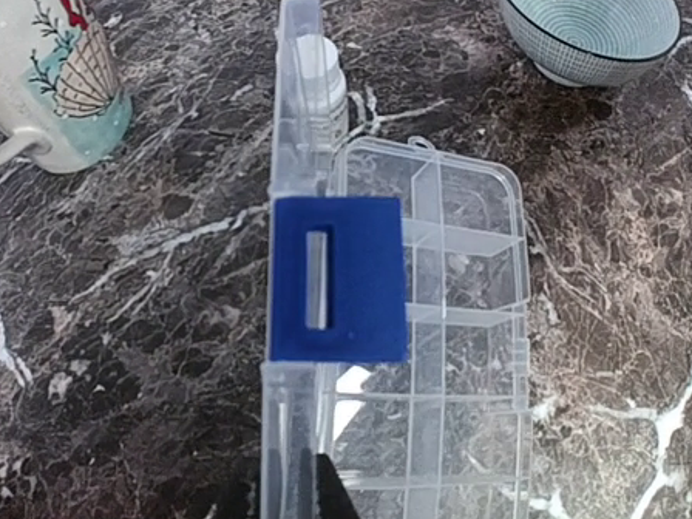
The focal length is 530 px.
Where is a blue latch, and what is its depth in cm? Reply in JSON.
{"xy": [356, 325], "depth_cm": 7.0}
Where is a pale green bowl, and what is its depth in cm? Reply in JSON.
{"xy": [589, 14], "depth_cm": 27.9}
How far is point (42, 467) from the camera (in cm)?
21.5
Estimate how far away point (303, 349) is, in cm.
6.9
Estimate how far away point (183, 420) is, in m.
0.220
